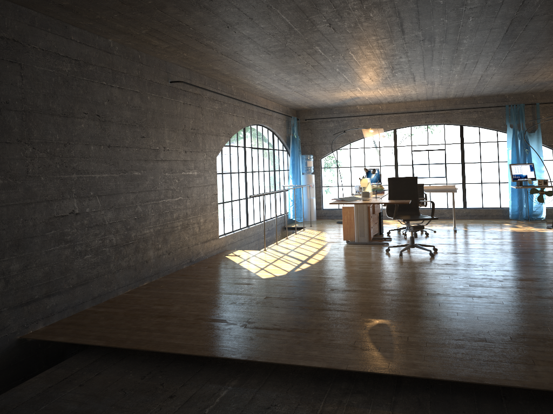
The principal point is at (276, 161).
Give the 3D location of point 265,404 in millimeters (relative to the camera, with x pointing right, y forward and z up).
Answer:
(-60, 2563, -1313)

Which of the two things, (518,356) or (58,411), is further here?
(518,356)

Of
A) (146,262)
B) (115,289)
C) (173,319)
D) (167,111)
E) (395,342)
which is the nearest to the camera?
(395,342)

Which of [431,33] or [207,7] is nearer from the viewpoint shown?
[207,7]

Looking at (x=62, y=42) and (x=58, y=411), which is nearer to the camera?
(x=58, y=411)

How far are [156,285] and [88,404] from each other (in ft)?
7.78

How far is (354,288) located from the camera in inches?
182

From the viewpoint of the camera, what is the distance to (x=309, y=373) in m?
2.92

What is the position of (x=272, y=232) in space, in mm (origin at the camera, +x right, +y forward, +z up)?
(-77, 9100, -1374)

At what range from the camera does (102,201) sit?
449 cm

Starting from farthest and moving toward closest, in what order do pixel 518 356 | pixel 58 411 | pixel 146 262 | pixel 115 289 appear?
pixel 146 262, pixel 115 289, pixel 518 356, pixel 58 411

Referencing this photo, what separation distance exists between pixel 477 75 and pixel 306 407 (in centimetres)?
621

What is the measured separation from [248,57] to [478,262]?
3.63 metres

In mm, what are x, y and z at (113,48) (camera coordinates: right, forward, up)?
(-1619, 4740, 1121)

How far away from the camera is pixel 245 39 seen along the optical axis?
4834 millimetres

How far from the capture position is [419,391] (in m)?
2.65

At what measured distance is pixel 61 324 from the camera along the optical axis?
382 cm

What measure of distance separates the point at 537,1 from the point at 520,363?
290cm

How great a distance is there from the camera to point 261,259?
6.29m

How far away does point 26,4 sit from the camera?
3642 millimetres

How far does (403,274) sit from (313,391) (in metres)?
2.72

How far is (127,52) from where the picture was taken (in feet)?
16.2

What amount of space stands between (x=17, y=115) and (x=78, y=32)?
106 centimetres
